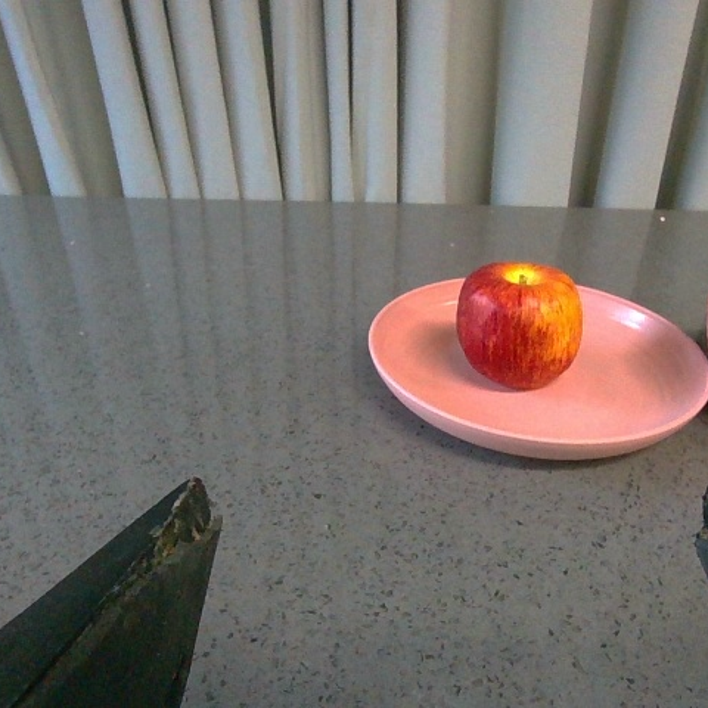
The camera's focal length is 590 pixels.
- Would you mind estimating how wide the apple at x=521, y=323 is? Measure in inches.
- 2.7 inches.
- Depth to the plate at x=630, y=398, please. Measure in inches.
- 13.1 inches.
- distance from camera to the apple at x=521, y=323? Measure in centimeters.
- 30.9 centimeters.
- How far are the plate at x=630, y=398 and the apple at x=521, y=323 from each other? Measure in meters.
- 0.082 meters.
